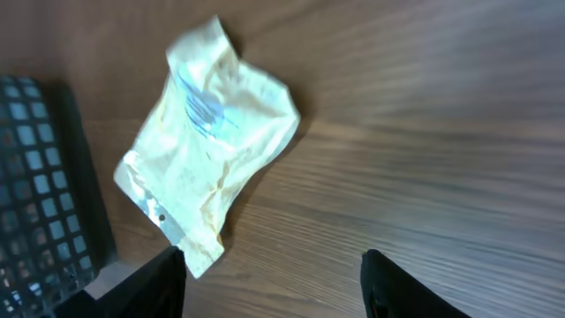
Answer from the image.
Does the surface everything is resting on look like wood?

Yes, it has a brown wood-grain look.

Check whether the distance from the camera to the point at (x=453, y=113) exceeds 3 inches.

Yes.

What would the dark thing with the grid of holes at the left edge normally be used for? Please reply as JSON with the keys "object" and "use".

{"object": "dark basket-like container", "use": "holding or storing items"}

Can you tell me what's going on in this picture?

A pale, crumpled packet-like item with a bluish mark lies on a brown, wood-look surface. A dark container with a grid of openings is partly visible at the left edge. Two dark gripper fingertips poke in along the bottom, and the picture is somewhat blurry.

What depth would a depth sensor at the camera report for the point at (x=295, y=163)?

9.1 inches.

